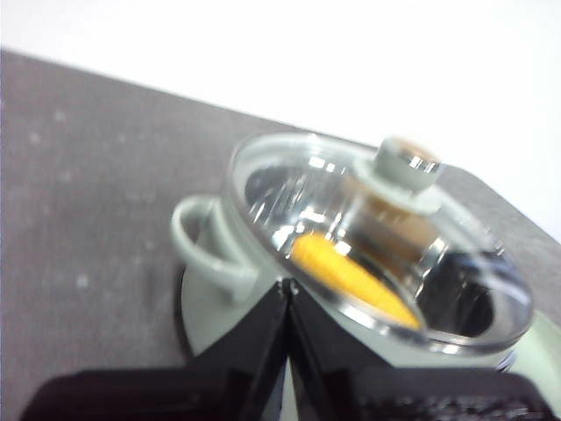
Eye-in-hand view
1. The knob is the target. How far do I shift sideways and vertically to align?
0.079 m right / 0.007 m up
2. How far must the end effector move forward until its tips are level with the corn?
0.174 m
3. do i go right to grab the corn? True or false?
true
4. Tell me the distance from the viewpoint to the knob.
0.266 m
